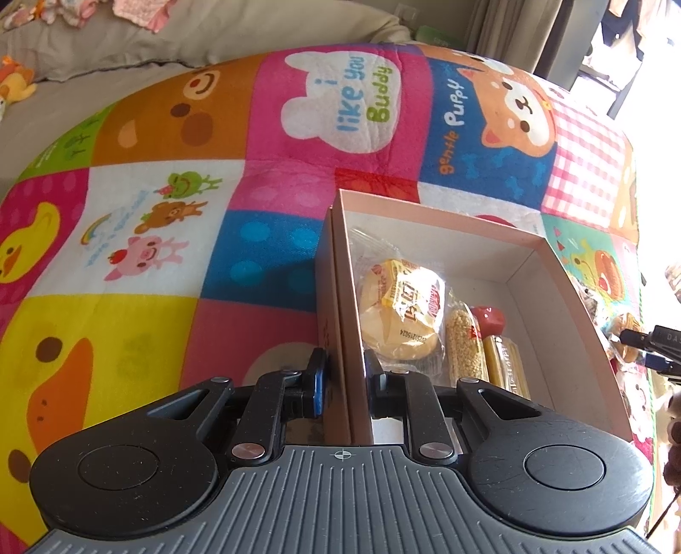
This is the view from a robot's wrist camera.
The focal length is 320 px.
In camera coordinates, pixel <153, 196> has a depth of 29 cm.
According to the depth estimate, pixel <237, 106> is 29 cm from the camera.
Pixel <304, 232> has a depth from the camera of 25 cm.
